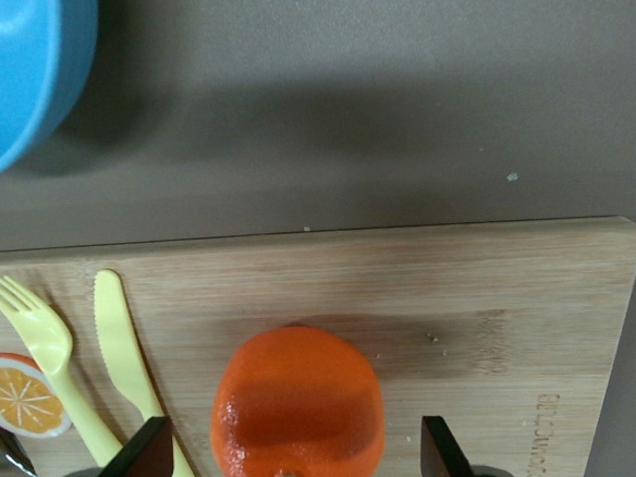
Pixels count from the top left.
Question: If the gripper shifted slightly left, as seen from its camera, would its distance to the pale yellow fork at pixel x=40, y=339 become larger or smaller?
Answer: smaller

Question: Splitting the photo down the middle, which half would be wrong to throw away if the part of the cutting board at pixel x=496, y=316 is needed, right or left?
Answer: right

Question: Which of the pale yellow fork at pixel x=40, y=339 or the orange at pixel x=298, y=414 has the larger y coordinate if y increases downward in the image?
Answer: the orange

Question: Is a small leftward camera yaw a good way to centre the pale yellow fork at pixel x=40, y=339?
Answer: yes

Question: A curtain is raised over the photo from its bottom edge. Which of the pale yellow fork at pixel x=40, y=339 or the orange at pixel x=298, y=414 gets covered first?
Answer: the orange

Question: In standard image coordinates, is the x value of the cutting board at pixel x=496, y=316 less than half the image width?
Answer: no

